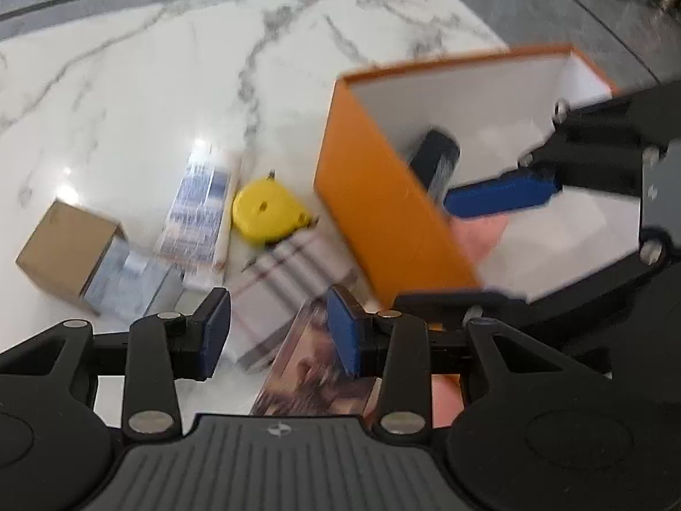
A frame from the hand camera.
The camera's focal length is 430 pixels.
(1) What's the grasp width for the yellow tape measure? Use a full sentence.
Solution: To fit around the yellow tape measure, the fingers should spread 0.052 metres.
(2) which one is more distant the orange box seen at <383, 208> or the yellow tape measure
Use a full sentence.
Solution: Ranking the orange box seen at <383, 208> and the yellow tape measure by depth, the farther comes out as the yellow tape measure.
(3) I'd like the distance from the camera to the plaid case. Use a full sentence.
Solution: From where the picture was taken, the plaid case is about 0.280 metres away.
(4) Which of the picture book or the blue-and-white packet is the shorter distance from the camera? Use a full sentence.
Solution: Checking the picture book against the blue-and-white packet, the one with less depth is the picture book.
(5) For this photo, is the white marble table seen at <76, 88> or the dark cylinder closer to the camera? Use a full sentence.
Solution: Comparing how far the white marble table and the dark cylinder are from the camera, the nearer is the dark cylinder.
